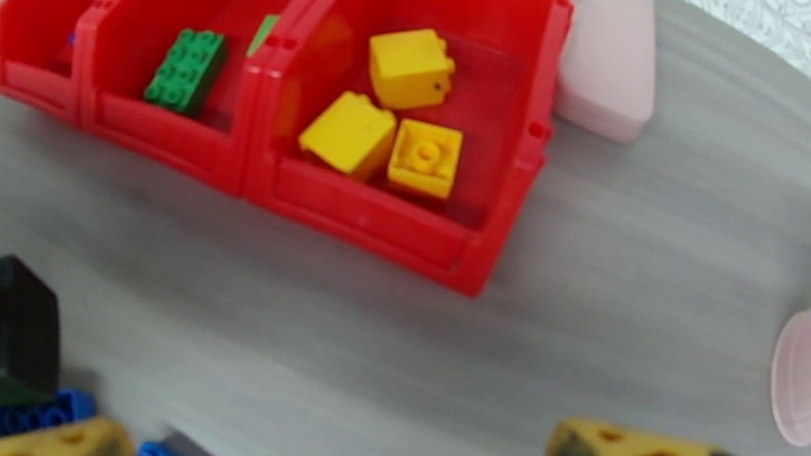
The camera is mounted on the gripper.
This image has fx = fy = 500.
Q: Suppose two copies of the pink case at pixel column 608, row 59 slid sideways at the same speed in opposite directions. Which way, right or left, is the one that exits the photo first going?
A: right
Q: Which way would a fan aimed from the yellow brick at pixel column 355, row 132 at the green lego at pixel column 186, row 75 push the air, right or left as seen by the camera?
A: left
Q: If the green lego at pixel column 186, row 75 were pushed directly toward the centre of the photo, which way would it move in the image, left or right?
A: right
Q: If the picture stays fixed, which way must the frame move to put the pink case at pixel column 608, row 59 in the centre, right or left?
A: right
